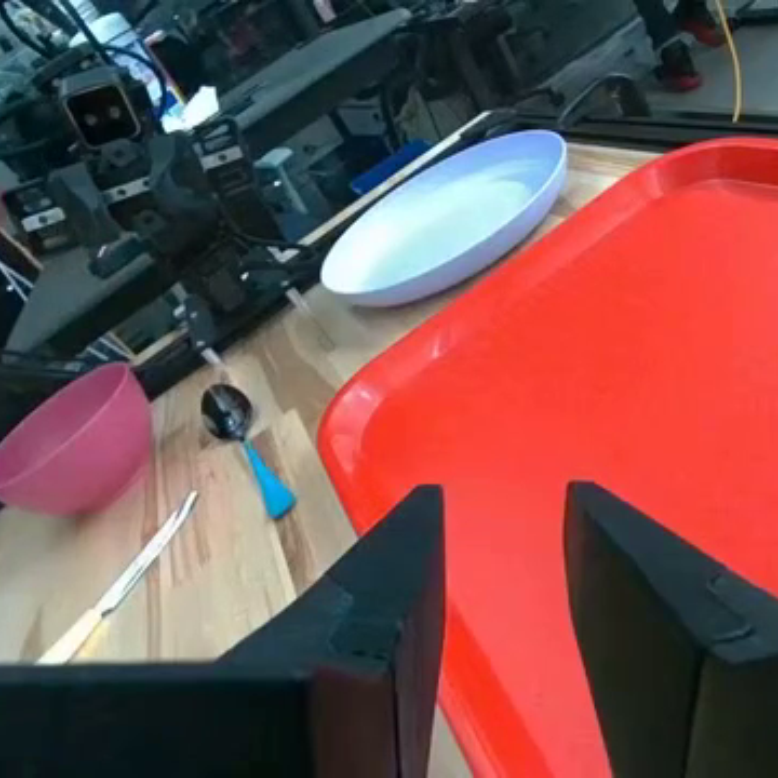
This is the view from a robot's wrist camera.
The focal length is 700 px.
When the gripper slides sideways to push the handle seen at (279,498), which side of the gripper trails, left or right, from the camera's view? Right
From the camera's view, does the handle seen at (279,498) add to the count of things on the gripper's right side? No
